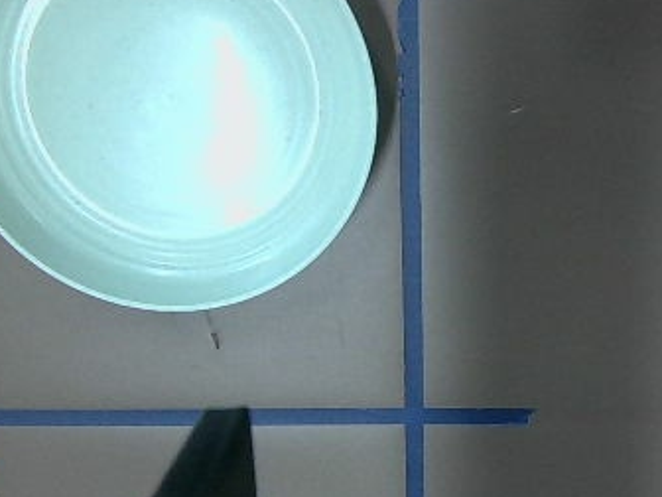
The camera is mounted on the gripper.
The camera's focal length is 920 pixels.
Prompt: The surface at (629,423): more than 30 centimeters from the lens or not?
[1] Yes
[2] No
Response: 1

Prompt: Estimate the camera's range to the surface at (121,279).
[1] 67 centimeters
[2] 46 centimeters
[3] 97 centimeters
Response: 2

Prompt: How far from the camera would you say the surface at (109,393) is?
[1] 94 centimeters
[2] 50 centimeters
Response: 2

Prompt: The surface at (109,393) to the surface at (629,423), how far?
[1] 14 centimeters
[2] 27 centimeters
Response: 2

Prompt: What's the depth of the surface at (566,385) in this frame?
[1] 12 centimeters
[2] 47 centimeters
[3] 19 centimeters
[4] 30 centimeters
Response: 2

